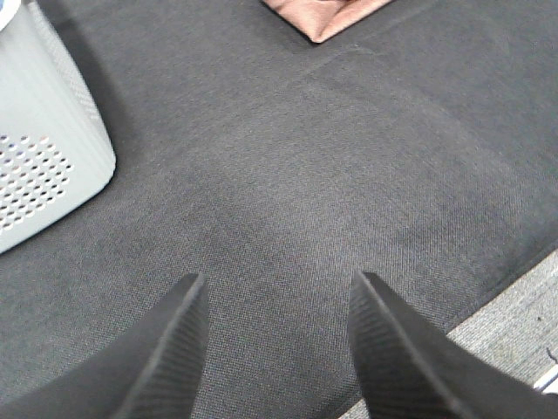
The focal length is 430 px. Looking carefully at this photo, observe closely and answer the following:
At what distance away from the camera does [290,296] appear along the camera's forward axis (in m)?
0.346

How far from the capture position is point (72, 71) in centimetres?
43.6

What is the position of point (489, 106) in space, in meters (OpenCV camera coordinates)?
(0.206, -0.081, 0.422)

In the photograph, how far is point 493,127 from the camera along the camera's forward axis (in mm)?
408

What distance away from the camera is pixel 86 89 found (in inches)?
18.01

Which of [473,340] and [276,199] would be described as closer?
[473,340]

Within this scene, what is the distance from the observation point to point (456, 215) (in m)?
0.366

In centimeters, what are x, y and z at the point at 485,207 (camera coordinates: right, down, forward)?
(17.6, 1.4, 36.7)

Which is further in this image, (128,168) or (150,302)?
(128,168)

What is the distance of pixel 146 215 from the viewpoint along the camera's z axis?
0.404m

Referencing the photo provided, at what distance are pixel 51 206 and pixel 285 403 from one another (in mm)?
264

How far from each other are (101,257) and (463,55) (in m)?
0.416

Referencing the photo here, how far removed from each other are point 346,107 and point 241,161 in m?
0.123

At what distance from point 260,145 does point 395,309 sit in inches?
13.63

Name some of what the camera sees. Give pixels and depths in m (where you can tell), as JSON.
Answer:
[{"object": "towel", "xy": [327, 13]}, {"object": "grey basket", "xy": [44, 167], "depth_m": 0.360}]

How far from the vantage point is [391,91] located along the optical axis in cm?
44.7

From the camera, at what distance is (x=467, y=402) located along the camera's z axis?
0.204 feet

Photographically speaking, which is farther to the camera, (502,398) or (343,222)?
(343,222)
